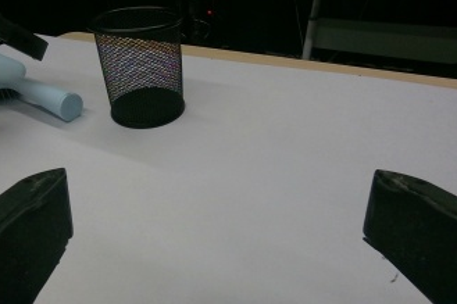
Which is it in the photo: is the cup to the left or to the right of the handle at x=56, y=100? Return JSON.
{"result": "right"}

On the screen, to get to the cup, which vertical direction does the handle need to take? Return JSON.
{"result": "up"}

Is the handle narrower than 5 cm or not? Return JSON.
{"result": true}

